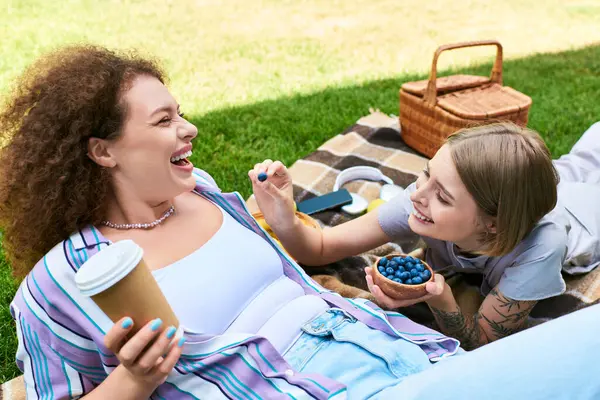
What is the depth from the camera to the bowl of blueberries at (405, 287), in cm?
227.3
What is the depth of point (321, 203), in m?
3.457
